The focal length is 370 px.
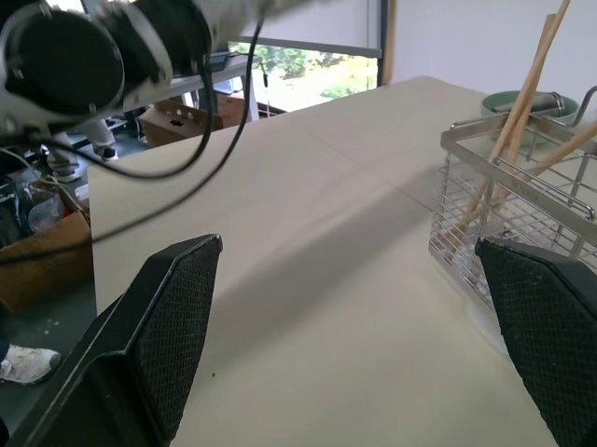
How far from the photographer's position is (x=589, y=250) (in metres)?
0.223

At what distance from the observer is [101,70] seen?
0.215 metres

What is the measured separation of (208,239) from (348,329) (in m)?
0.247

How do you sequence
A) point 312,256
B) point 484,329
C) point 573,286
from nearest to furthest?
point 573,286, point 484,329, point 312,256

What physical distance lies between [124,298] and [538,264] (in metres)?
0.082

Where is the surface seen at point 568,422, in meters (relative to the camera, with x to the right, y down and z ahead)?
(0.051, 0.037, 0.067)

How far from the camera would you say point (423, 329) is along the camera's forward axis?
30.6cm

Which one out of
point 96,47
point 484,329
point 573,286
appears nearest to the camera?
point 573,286

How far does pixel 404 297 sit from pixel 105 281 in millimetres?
309

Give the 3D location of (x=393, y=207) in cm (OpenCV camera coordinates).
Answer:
(12.4, -1.9, 45.6)

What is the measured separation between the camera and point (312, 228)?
437 millimetres

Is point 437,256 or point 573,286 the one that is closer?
point 573,286

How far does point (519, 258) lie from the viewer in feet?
0.272

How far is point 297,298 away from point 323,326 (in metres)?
0.041

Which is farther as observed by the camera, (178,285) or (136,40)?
(136,40)

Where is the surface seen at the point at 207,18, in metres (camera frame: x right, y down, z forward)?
(-0.058, -0.139, 0.247)

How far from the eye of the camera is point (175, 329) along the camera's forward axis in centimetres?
7.1

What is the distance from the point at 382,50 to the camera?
3.877ft

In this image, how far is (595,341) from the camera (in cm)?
6.1

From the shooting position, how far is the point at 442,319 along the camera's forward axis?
310mm

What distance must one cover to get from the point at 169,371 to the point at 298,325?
26.4 centimetres

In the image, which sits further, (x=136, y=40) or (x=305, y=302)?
(x=305, y=302)

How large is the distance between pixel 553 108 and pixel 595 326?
0.603 meters
